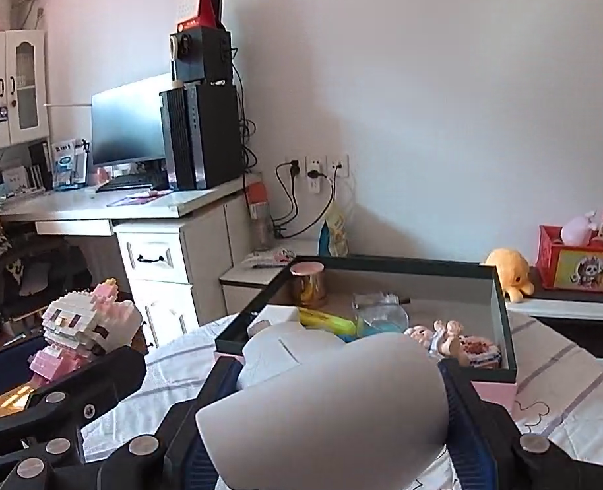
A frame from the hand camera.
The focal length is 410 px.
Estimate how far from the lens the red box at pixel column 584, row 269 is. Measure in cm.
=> 108.8 centimetres.
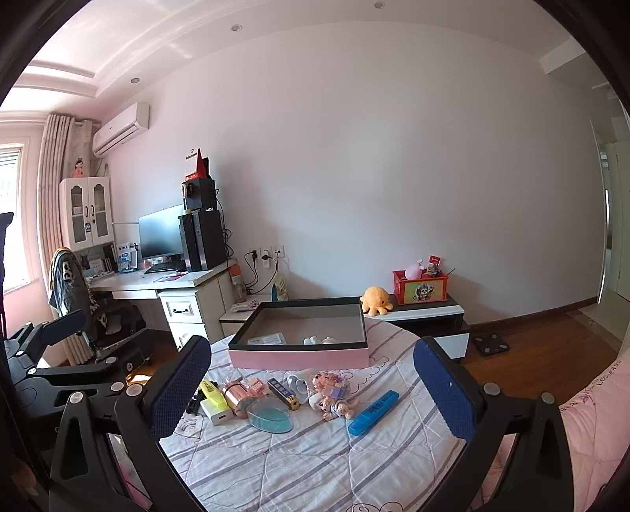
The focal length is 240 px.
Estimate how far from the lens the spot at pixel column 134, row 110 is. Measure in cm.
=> 138.3 centimetres.
